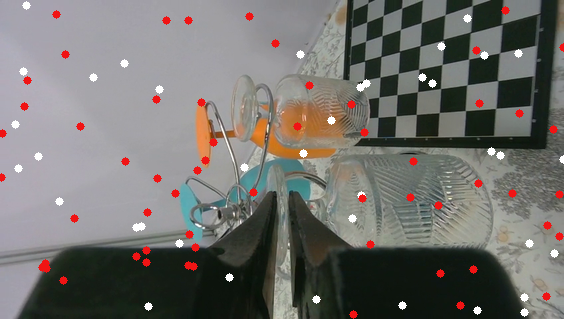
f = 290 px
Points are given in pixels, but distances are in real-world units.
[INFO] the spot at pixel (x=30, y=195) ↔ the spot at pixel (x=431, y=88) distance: 91 cm
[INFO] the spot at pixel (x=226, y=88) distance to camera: 69 cm
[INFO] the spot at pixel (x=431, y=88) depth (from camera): 43 cm
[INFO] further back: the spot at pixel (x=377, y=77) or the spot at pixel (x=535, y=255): the spot at pixel (x=377, y=77)
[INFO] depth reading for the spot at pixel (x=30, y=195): 70 cm
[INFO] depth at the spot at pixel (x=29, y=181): 67 cm
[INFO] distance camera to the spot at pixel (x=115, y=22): 50 cm
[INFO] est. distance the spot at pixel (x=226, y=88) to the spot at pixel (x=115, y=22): 26 cm
